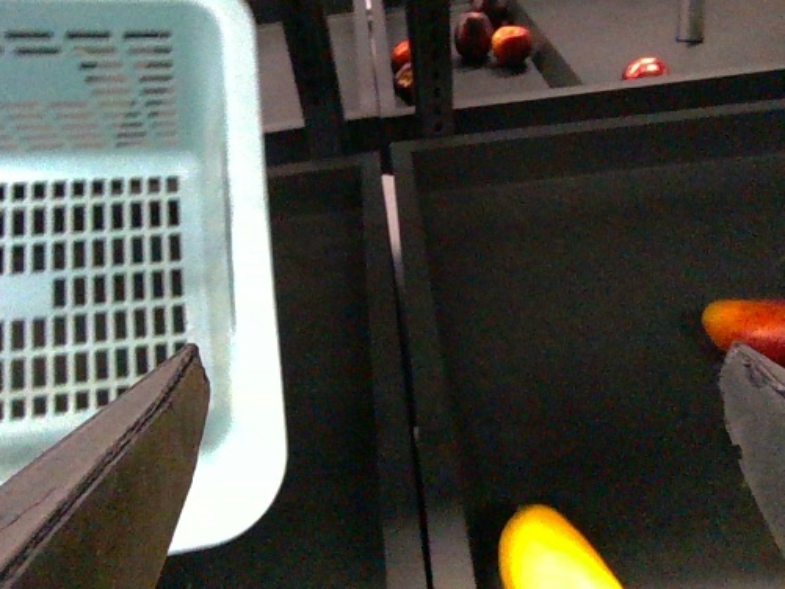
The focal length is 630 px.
In this picture, the yellow mango located at (557, 552) is left of the gripper or right?
Options: right | left
right
Please say distance from gripper finger tip until the basket located at (71, 152).
Options: 432 mm | 643 mm
432 mm
To center the gripper's aim on the yellow mango located at (557, 552), which vertical direction in the camera picture?
Options: down | up
down
